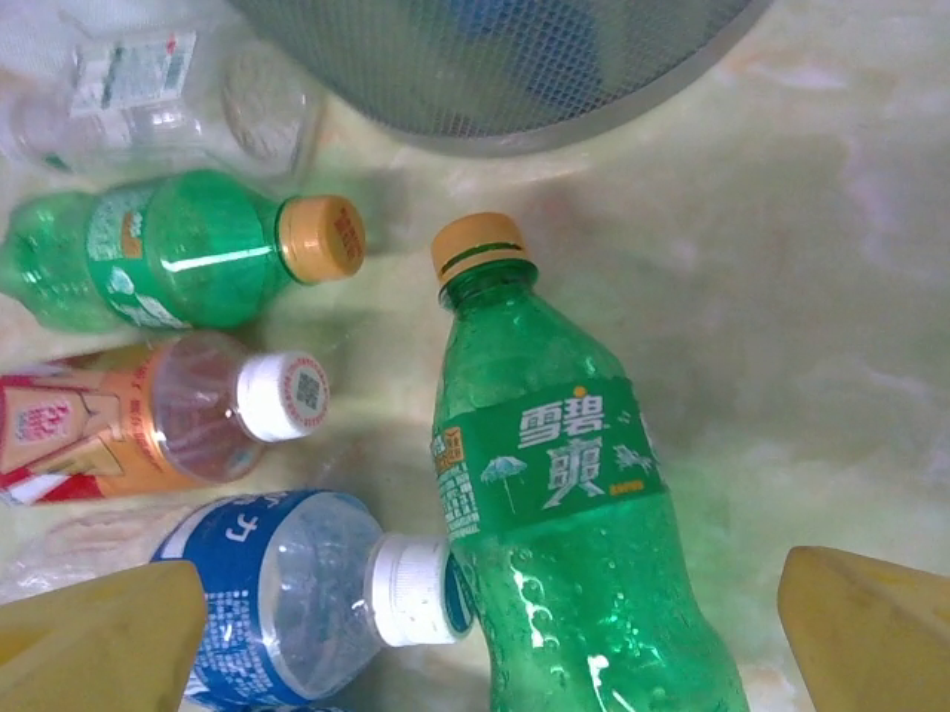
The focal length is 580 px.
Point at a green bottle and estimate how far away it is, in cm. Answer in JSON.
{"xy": [572, 519], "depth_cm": 13.2}
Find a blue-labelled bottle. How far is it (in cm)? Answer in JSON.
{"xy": [282, 595], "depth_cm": 16.0}
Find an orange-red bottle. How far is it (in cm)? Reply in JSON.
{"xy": [134, 432], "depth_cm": 19.0}
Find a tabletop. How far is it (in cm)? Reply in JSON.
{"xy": [831, 297], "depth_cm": 17.4}
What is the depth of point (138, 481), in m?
0.200
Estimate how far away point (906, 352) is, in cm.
16.4
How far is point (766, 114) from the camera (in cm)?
19.1
